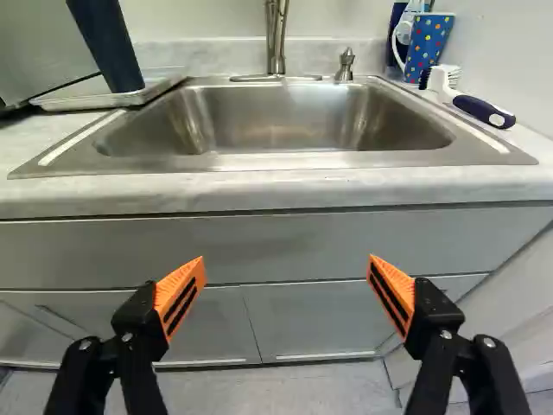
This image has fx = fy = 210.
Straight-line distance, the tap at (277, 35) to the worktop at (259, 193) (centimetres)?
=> 54.5 centimetres
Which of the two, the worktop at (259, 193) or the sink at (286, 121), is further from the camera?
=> The sink
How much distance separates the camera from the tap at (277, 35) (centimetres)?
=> 53.0 centimetres
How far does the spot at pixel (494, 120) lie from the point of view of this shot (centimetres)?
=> 31.7 centimetres
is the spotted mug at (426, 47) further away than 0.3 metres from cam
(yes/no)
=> Yes
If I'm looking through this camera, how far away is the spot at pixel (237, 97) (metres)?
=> 0.563 metres
